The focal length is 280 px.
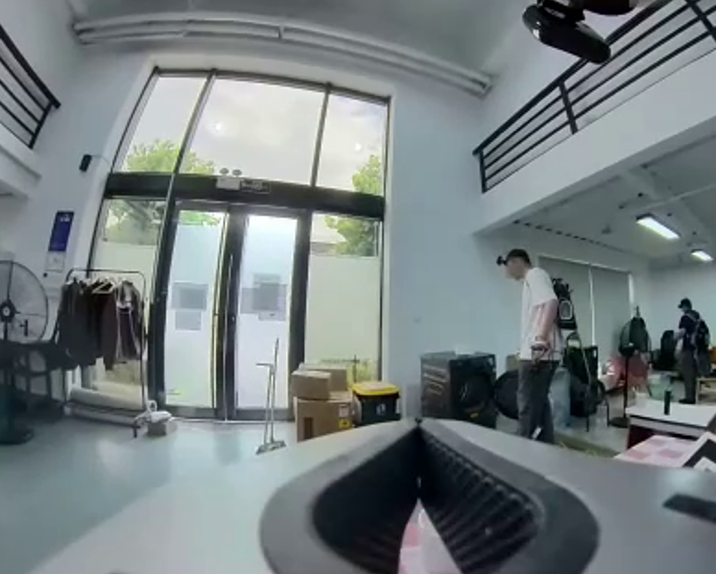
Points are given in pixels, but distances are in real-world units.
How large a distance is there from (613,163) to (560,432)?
119.97 inches

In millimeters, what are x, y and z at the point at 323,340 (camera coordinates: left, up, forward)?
(395, -610, 3185)

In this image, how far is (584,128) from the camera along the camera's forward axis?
1689 mm

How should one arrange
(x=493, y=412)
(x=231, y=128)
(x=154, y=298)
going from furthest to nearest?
(x=231, y=128) > (x=154, y=298) > (x=493, y=412)

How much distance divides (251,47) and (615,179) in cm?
480.2

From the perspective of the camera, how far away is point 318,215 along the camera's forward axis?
3.36 metres

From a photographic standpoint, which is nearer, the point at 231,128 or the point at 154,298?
the point at 154,298

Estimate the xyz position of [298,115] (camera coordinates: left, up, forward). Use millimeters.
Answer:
(884, 2322, 3481)

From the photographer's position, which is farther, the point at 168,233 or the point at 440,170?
the point at 440,170

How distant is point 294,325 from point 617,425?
4200 mm

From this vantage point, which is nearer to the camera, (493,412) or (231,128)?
(493,412)

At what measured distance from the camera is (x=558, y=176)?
6.651ft

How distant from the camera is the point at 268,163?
3329 mm

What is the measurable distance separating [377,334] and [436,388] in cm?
107.2

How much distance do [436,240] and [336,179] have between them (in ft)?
4.89

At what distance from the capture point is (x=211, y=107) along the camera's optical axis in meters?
3.28

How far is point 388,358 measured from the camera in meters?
3.04

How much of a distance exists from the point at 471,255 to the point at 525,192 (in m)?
1.12

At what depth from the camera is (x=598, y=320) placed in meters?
3.90

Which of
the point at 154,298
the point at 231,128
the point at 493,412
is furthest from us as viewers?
the point at 231,128

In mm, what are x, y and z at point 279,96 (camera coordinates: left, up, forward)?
(1183, 2633, 3476)

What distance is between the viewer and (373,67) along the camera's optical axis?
3.42 m

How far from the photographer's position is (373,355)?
3.26 m
